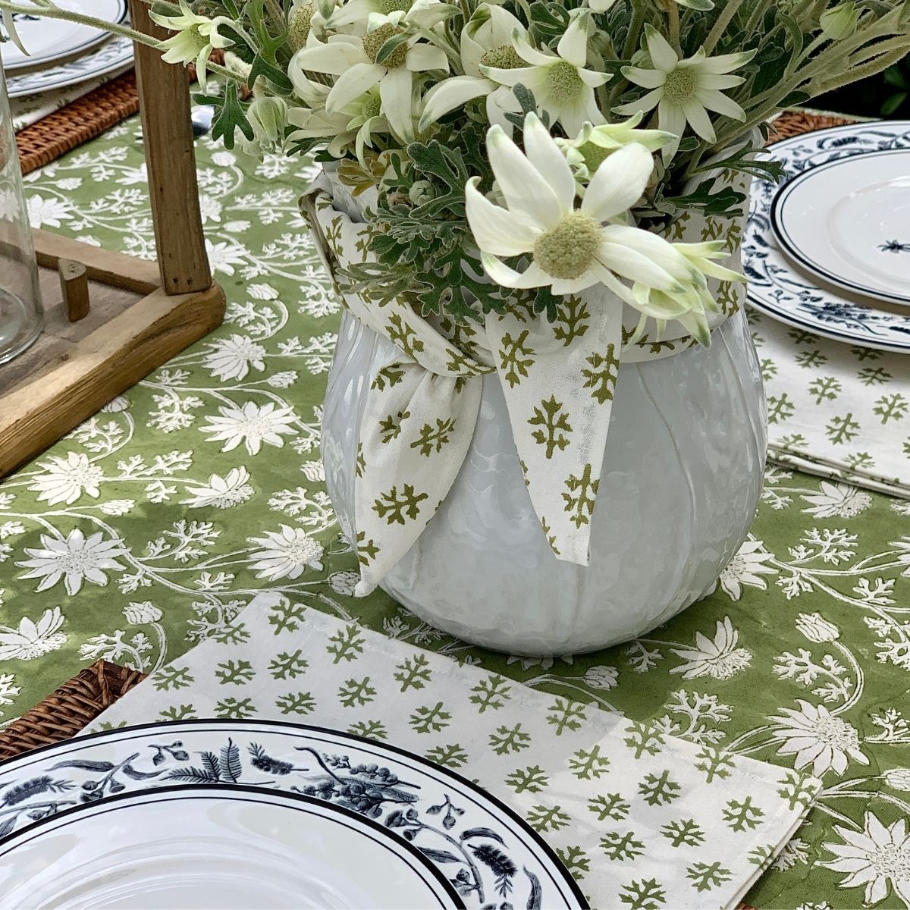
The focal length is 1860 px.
Now find how far the yellow-green flower center at column 569, row 246 is from the napkin tied around vase at column 450, row 392. In inches, please. Answer in a sentence. The napkin tied around vase at column 450, row 392 and the yellow-green flower center at column 569, row 246 are 6.8 in apart.
Let me check the distance from the point at column 36, row 554 to the round white vase at column 635, row 508. In inches, please. Answer in a sentence. As the crow flies, the point at column 36, row 554 to the round white vase at column 635, row 508 is 11.9 in.
distance from camera to the point at column 830, row 242, in inches? Answer in a sentence. The distance from the camera to the point at column 830, row 242 is 40.5 in.
hey which is further back, the napkin tied around vase at column 450, row 392 or the yellow-green flower center at column 569, row 246
Answer in a sentence. In this photo, of the napkin tied around vase at column 450, row 392 and the yellow-green flower center at column 569, row 246, the more distant one is the napkin tied around vase.
Distance from the point at column 98, row 400 to the point at column 830, row 242, in inches? Answer in a sentence. The distance of the point at column 830, row 242 from the point at column 98, row 400 is about 16.1 in.
